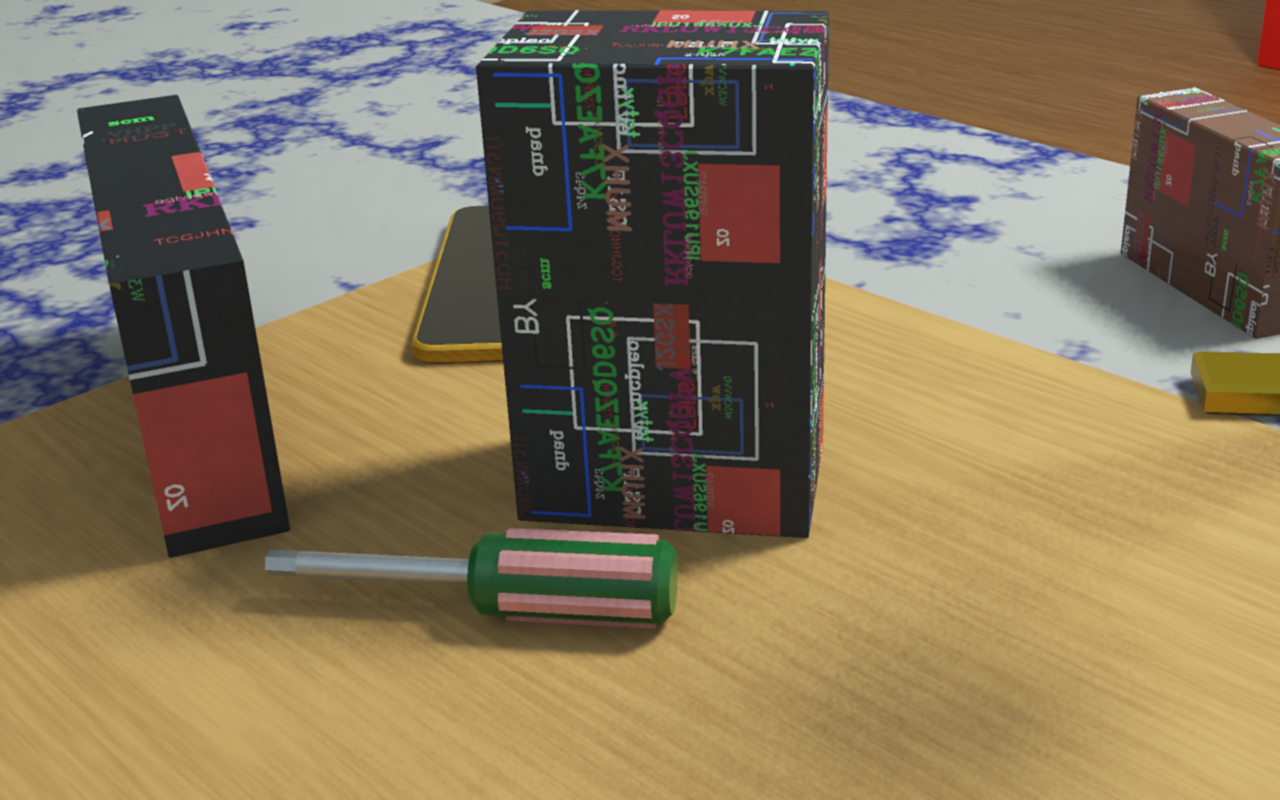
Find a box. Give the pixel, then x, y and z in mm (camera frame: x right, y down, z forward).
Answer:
(184, 327), at (-136, -22, 471)

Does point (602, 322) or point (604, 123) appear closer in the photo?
point (604, 123)

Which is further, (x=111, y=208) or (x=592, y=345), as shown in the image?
(x=111, y=208)

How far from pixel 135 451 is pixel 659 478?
201 mm

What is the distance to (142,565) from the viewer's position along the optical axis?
0.500 meters

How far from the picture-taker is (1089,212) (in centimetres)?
73.1

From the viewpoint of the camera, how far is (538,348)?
48.2 centimetres

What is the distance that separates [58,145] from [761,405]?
565 millimetres

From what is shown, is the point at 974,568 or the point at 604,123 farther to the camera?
the point at 974,568

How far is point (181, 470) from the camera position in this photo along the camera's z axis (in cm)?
49.1

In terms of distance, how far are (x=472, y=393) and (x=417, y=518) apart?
8.8cm

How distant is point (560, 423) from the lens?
0.493m

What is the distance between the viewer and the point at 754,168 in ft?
1.451

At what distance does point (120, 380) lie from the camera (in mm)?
618

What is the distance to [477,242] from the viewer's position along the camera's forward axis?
70.7 cm

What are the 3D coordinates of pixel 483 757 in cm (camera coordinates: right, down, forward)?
(-4.1, 9.4, 41.2)

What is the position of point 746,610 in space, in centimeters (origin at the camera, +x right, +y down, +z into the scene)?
(3.1, 6.2, 46.5)

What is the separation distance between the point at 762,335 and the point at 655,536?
0.068 m
